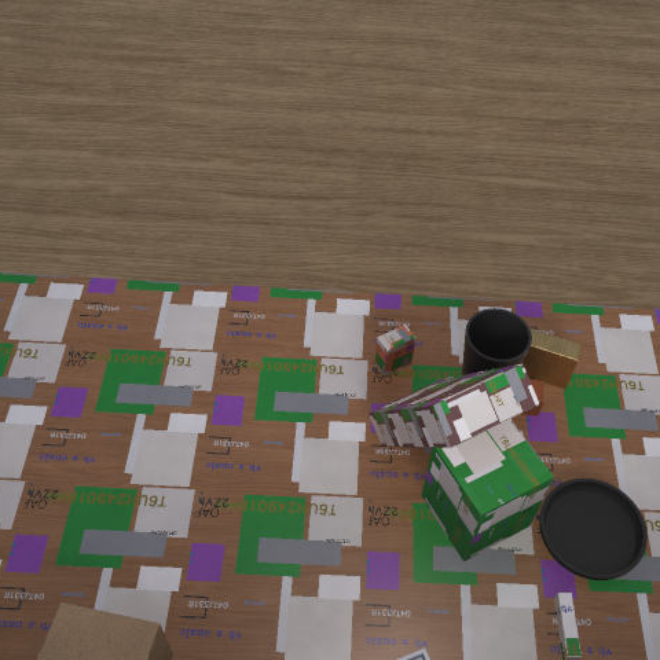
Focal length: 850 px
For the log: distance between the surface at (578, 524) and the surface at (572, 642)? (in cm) around 12.8 cm
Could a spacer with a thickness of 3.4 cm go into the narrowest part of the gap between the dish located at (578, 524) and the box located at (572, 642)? no
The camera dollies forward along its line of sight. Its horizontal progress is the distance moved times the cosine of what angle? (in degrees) around 53 degrees
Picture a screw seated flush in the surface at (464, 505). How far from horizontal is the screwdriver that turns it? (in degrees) around 1 degree
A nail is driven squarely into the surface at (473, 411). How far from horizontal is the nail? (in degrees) around 58 degrees
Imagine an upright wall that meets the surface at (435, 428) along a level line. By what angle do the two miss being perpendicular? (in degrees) around 89 degrees
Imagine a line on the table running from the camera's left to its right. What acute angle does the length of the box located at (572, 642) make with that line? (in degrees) around 89 degrees
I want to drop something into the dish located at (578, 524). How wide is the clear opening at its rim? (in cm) around 10.0 cm
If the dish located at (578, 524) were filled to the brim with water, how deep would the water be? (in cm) around 1.4 cm
